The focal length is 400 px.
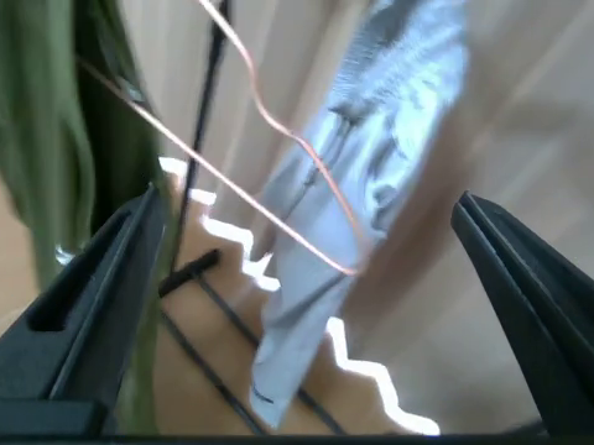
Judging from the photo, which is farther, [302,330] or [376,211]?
[302,330]

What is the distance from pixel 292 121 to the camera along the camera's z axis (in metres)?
1.021

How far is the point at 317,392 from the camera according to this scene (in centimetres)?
110.5

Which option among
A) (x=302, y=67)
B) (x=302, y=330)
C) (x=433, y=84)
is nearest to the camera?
(x=433, y=84)

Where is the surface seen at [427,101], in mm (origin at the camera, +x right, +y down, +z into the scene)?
(102, -95, 321)

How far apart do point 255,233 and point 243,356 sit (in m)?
0.401

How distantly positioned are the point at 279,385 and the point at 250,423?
0.447m

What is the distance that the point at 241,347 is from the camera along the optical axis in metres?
1.142

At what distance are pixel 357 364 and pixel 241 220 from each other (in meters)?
0.577

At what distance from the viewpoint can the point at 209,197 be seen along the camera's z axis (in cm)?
135.6

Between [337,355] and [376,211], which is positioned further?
[337,355]

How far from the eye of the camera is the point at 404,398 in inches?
46.37

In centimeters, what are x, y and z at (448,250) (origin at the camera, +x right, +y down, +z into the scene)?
(32.7, 6.1, 88.4)

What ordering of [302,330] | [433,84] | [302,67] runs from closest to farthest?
[433,84] → [302,330] → [302,67]

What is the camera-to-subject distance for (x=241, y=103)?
1.064 metres

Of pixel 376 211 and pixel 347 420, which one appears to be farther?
pixel 347 420

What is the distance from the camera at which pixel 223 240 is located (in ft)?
4.344

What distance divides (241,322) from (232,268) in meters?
0.177

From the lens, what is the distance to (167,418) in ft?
3.254

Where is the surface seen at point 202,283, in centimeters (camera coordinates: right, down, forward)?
(-28.6, 18.6, 121.7)

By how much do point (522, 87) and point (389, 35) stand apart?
0.297m

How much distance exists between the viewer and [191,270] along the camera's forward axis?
1.219 meters

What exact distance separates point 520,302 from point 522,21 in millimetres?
676
